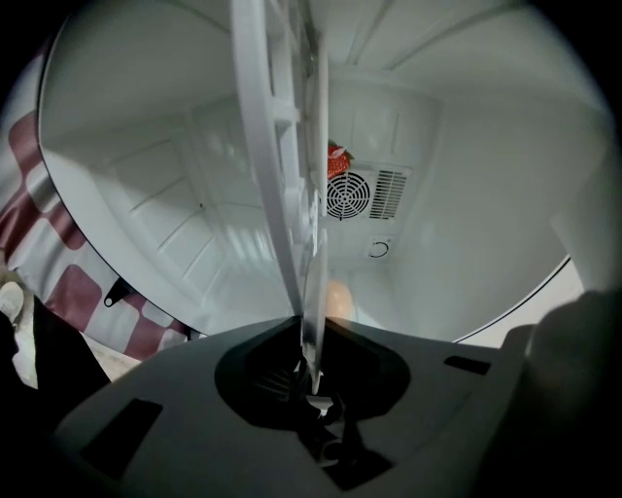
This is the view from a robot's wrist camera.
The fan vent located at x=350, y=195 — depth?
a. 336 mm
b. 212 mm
b. 212 mm
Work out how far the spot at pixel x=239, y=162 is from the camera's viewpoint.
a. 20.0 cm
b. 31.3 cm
a. 20.0 cm
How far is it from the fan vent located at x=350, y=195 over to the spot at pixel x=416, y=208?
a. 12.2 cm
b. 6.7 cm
a. 12.2 cm
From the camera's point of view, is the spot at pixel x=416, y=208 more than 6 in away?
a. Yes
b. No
a. Yes
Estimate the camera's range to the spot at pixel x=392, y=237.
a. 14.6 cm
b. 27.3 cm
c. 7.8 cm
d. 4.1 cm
b. 27.3 cm
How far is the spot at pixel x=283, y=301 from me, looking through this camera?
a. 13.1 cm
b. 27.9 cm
b. 27.9 cm
